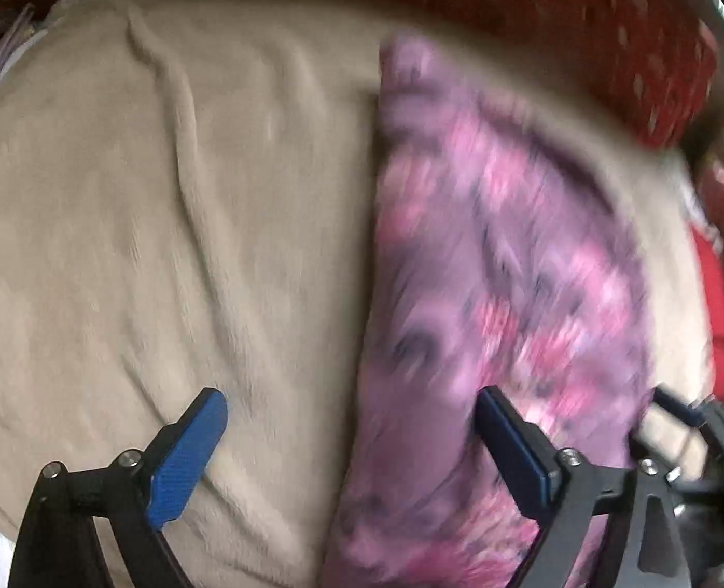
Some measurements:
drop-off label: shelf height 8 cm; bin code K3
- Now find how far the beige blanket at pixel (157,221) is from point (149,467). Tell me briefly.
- distance from point (149,467) to the beige blanket at pixel (157,221) is roughly 0.105 metres
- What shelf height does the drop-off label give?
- 8 cm
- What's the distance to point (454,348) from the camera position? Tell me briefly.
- The camera sees point (454,348) at a depth of 0.106 metres.
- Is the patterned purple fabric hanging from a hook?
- No, it is lying on a beige cloth surface.
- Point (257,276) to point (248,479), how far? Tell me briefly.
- Point (248,479) lies at a distance from point (257,276) of about 0.078 metres.
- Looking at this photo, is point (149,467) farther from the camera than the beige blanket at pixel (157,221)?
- no
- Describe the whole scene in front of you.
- A folded piece of purple fabric with a pink floral pattern lies on a wrinkled beige cloth. Dark gripper fingers with blue pads reach in from the bottom, and there are red materials along the top right and right edge. The view is somewhat blurry.
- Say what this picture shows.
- It shows your dark gripper with blue pads above a beige cloth, with a folded purple floral fabric lying on it.
